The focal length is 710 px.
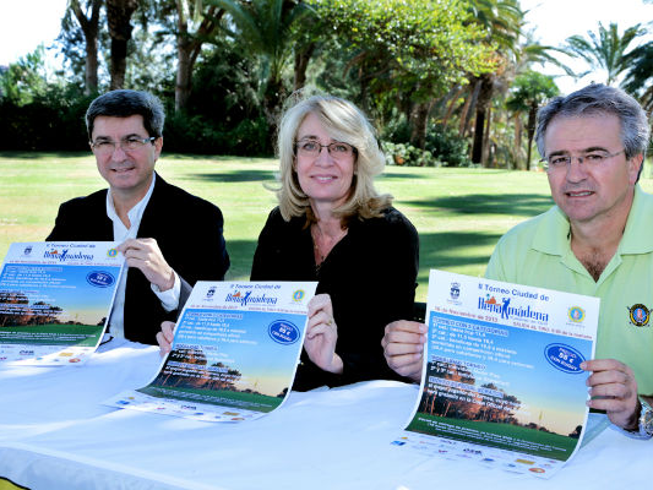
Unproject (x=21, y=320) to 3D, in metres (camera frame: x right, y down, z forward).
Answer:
(-1.00, 0.25, 2.32)

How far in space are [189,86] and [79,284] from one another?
25475mm

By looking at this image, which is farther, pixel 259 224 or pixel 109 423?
pixel 259 224

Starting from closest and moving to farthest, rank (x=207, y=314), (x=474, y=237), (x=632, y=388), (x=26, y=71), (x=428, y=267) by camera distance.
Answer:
(x=632, y=388) → (x=207, y=314) → (x=428, y=267) → (x=474, y=237) → (x=26, y=71)

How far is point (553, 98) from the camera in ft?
7.13

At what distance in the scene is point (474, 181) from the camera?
1829 cm

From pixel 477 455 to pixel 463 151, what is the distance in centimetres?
2973

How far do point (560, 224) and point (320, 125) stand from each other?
99 cm

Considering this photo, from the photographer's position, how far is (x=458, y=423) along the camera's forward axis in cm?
165

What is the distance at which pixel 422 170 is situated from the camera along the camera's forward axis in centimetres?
2153

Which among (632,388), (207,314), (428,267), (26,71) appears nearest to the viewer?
(632,388)

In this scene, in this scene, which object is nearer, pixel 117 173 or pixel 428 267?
pixel 117 173

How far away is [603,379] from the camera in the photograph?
1.56 m

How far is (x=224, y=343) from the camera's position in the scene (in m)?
1.93

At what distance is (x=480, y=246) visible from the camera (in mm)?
9380

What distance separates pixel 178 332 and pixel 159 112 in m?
1.37

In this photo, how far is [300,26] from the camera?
23.1 meters

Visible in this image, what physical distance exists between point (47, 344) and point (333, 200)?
3.91ft

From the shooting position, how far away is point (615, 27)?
35.0 metres

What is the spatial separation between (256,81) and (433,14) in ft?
27.4

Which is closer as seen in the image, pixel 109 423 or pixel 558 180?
pixel 109 423

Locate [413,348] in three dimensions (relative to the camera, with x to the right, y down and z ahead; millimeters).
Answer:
(233, 277, 1892)

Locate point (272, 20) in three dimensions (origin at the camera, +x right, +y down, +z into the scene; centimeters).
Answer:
(-167, -697, 2193)
